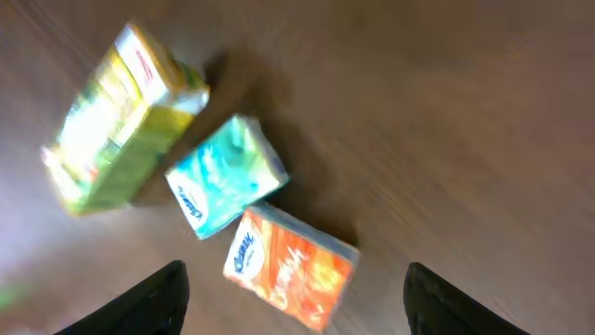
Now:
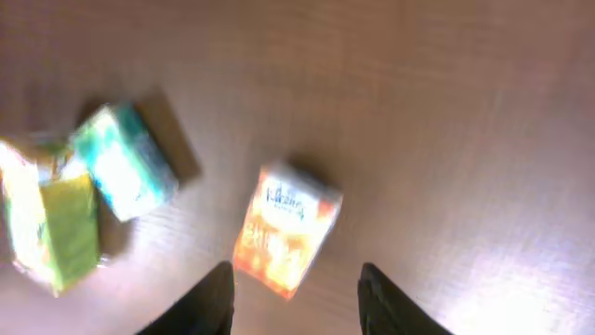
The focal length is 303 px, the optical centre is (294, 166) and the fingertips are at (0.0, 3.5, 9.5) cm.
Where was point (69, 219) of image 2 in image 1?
[143, 148]
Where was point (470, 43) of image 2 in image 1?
out of view
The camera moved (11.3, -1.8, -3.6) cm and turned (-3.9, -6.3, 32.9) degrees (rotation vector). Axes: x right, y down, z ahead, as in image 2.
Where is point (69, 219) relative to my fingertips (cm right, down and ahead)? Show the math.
In image 1: (143, 148)
Lens distortion: small
Corrected for the turn = (143, 148) rotated by (3.9, 6.3, -32.9) degrees = (189, 202)
Shift in x = 189 − 69 = 120 px
Pixels from centre = 189 − 294 = -105 px
Depth = (focal length × move right − pixels from centre × move ahead) ÷ shift = (303 × 11.3 − (-105) × (-3.6)) ÷ 120 = (3423.9 − 378) ÷ 120 = 3045.9 ÷ 120 = 25.4 cm
Right of the camera ≈ -19.2 cm
Down from the camera ≈ 4.5 cm
Offset = (right, down, depth) − fingertips = (-19.2, 4.5, 25.4) − (0.0, 3.5, 9.5) = (-19.2, 1.0, 15.9) cm
Between the fingers? no
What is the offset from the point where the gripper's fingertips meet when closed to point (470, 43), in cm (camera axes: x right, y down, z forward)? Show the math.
In image 1: out of view, so can't triangulate
Estimated depth ≈ 15.8 cm
Right of the camera = (x − centre x) × depth ÷ focal length = (470 − 294) × 15.8 ÷ 303 = 9.2 cm
Down from the camera = (y − centre y) × depth ÷ focal length = (43 − 166) × 15.8 ÷ 303 = -6.4 cm
Offset = (right, down, depth) − fingertips = (9.2, -6.4, 15.8) − (0.0, 3.5, 9.5) = (9.2, -9.9, 6.3) cm
Between the fingers? no
